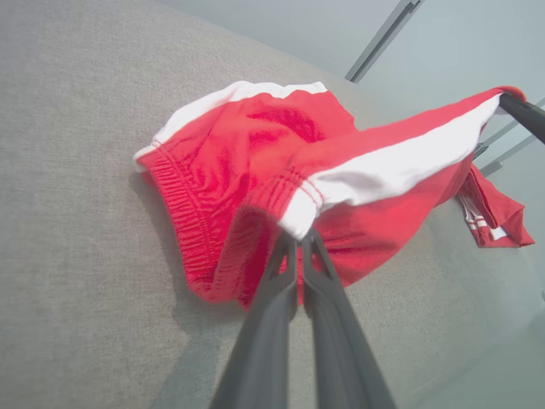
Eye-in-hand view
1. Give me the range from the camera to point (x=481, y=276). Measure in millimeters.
It's 392 millimeters away.
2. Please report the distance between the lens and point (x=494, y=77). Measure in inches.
Point (x=494, y=77) sits about 40.1 inches away.
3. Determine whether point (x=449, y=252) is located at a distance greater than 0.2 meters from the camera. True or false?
True.
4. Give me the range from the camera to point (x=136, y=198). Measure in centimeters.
About 19.5 centimeters from the camera.
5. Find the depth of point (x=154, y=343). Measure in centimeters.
Somewhere near 15.9 centimeters.
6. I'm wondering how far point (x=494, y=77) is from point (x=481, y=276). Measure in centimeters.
It's about 104.5 centimeters.
